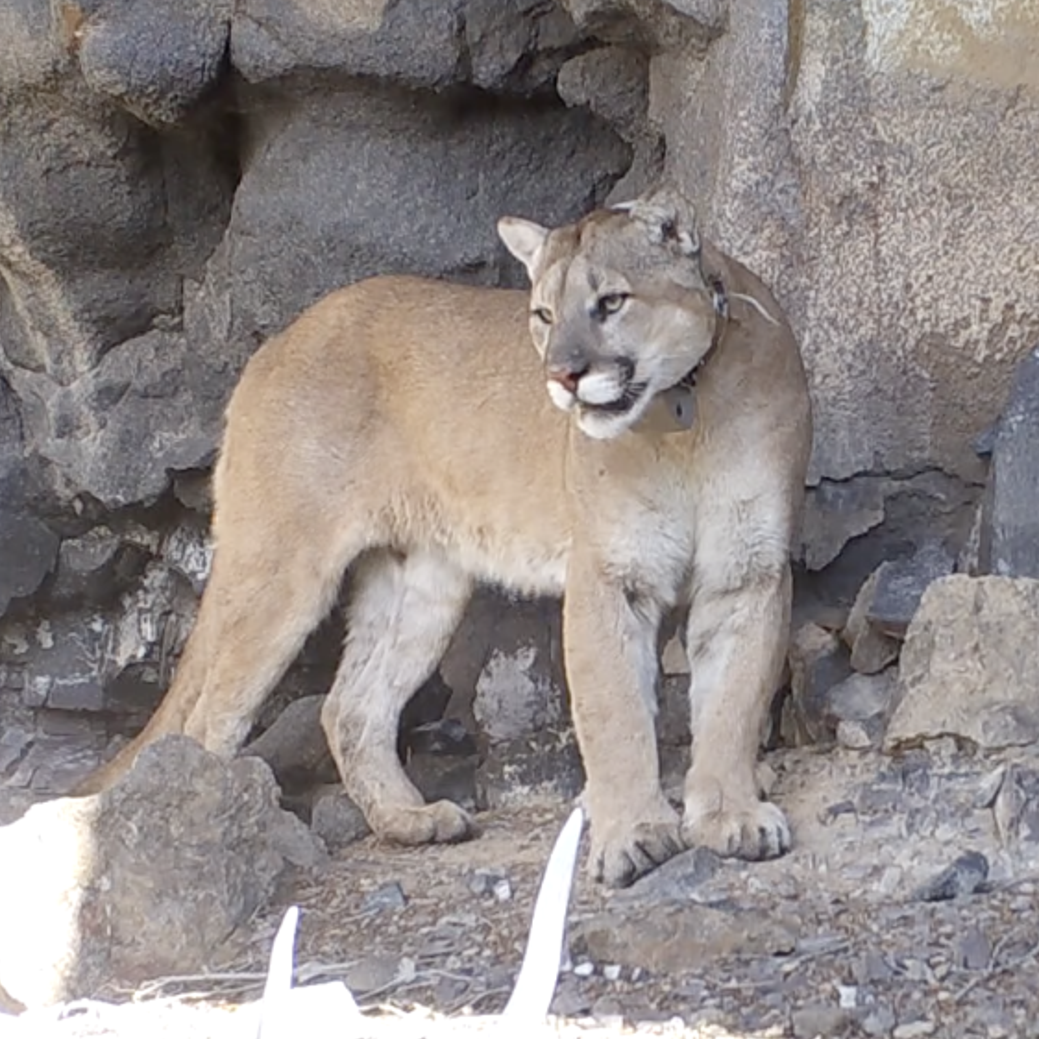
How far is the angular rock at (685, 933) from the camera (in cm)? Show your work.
Endpoints: (573, 947), (799, 927)
Real size ≈ 37.9 cm
Size in the image = √((799 - 573)² + (947 - 927)²) = 227 px
Focal length ≈ 2210 px
Distance from the camera = focal length × real size / size in the image = 2210 × 37.9 / 227 = 369.0 cm
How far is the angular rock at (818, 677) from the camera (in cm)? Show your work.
Endpoints: (818, 624), (793, 747)
Real size ≈ 28.0 cm
Size in the image = √((818 - 793)² + (747 - 624)²) = 126 px
Distance from the camera = focal length × real size / size in the image = 2210 × 28.0 / 126 = 491.1 cm
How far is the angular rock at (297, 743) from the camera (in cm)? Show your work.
Endpoints: (290, 703), (306, 791)
Real size ≈ 23.8 cm
Size in the image = √((306 - 290)² + (791 - 703)²) = 89 px
Distance from the camera = focal length × real size / size in the image = 2210 × 23.8 / 89 = 591.0 cm
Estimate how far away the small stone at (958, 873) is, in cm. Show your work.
Endpoints: (917, 891), (990, 871)
Real size ≈ 13.2 cm
Size in the image = √((990 - 917)² + (891 - 871)²) = 76 px
Distance from the camera = focal length × real size / size in the image = 2210 × 13.2 / 76 = 383.8 cm
